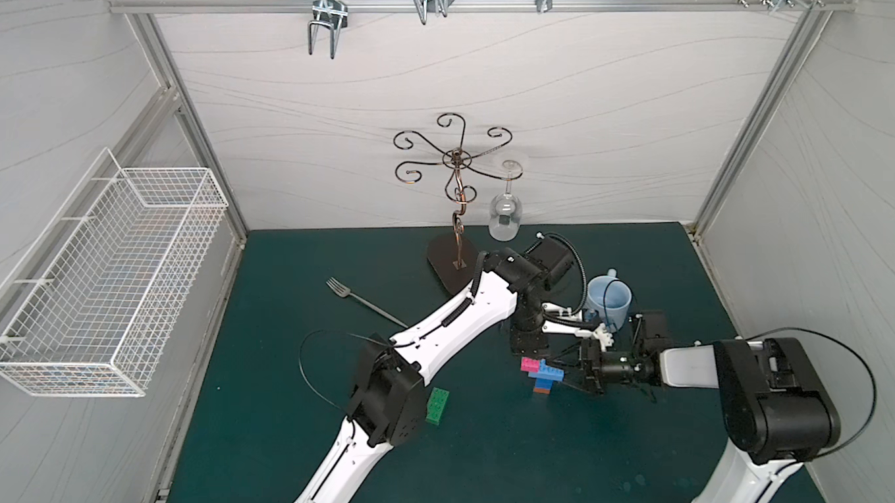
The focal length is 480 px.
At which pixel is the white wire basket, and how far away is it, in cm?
(95, 299), 69.9 cm
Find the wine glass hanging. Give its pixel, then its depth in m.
(506, 214), 1.001 m
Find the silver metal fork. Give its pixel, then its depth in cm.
(338, 288), 113.3 cm
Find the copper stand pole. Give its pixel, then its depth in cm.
(457, 162), 91.6 cm
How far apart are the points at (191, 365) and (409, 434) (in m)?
0.654
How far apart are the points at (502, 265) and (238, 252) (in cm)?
84.0
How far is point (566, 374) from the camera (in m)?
0.896
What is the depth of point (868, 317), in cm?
77.7
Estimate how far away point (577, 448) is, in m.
0.897
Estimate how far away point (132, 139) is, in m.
0.819
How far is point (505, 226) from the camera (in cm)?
98.4
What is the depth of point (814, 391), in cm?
52.8
